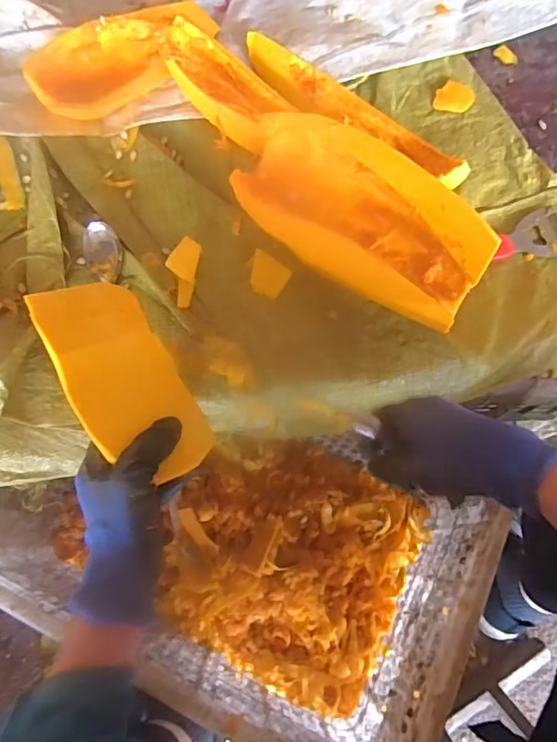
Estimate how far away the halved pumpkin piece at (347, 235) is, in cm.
51.0
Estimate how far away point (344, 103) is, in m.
0.568
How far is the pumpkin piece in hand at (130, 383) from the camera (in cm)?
40.6
